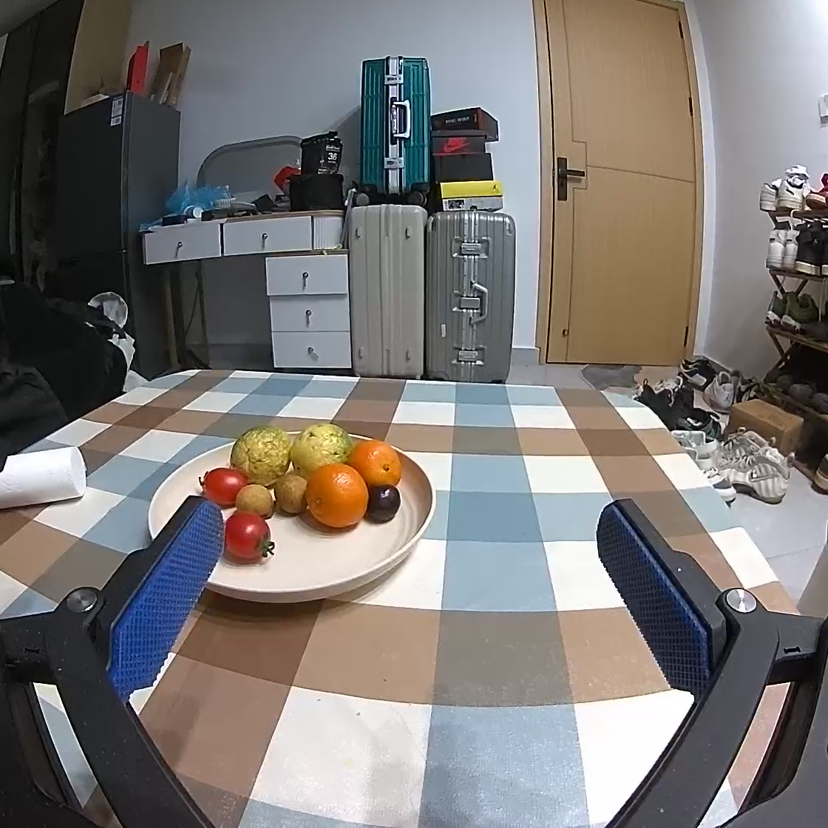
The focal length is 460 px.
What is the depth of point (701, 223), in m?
1.957
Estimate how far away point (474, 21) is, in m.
1.750
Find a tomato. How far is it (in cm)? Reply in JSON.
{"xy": [247, 536], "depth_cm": 24.4}
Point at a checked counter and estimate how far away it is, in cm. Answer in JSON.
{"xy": [485, 510], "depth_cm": 31.8}
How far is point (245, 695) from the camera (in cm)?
16.1
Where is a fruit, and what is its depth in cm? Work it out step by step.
Pixel: (315, 476)
Opposite edges: (336, 463), (336, 530)
Span in pixels = 530 - 463 = 67 px
Real span: about 4.4 cm
Distance = focal length * real span / span in pixels = 460 * 4.4 / 67 = 30.2 cm
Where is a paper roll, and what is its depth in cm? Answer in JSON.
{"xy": [26, 478], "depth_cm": 26.3}
